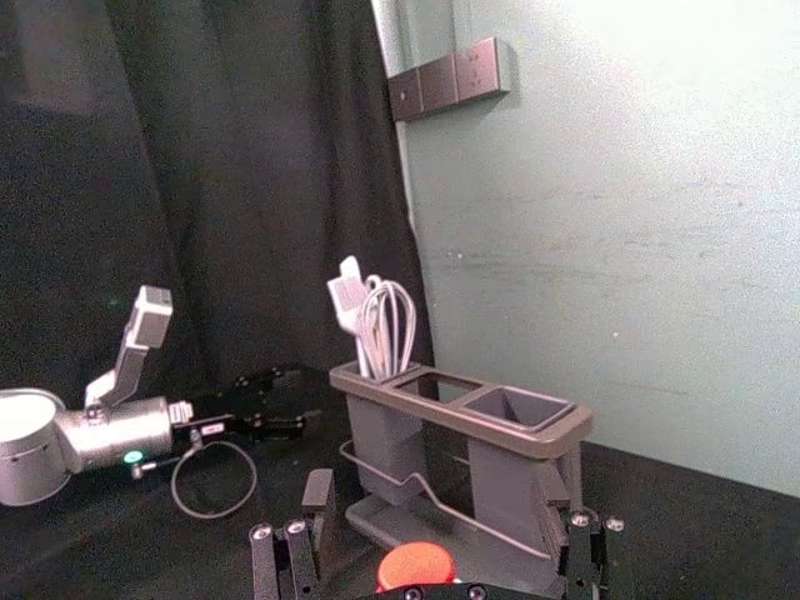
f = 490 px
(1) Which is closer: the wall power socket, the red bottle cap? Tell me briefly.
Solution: Looks like the red bottle cap.
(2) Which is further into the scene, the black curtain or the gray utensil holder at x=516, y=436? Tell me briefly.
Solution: The black curtain, it's more distant.
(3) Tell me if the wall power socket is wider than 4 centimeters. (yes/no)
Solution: yes
